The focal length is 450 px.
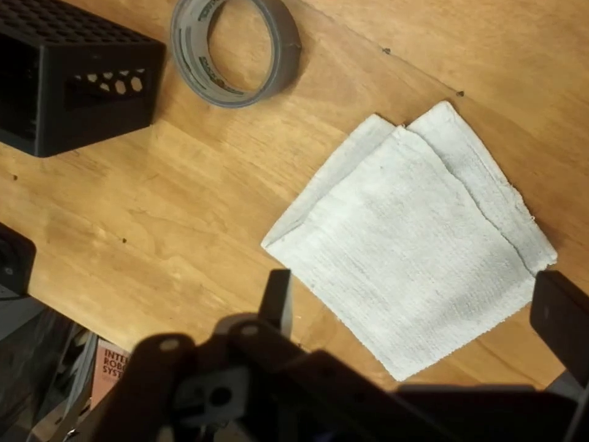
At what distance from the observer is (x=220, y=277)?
502 mm

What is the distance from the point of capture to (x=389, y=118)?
0.377 meters

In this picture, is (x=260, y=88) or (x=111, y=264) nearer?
(x=260, y=88)

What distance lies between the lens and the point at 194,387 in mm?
108

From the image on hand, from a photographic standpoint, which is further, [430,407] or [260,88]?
[260,88]

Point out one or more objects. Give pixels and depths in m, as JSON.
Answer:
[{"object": "book", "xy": [105, 376], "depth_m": 1.199}]

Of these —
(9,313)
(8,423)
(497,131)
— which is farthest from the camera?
(8,423)

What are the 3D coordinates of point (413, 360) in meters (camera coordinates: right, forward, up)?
(0.119, 0.438, -0.138)

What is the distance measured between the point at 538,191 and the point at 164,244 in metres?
0.378

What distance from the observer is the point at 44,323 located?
145.0cm

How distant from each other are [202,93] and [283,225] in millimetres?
141

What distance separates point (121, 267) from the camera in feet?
1.767

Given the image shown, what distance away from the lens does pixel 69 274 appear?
0.566 m

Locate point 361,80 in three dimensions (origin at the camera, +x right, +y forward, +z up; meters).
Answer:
(0.056, 0.373, 0.117)

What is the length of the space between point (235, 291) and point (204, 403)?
15.57 inches

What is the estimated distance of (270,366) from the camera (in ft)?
0.322

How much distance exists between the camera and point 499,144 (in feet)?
1.160

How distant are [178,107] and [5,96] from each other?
0.435ft
